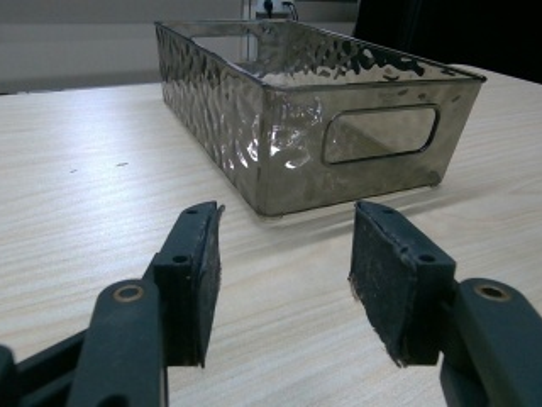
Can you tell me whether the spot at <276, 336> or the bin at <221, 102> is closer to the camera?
the spot at <276, 336>
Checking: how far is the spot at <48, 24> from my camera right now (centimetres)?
124.2cm
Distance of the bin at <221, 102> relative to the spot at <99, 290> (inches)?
5.3in
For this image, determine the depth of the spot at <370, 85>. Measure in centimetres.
19.5cm
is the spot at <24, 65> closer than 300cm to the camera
yes
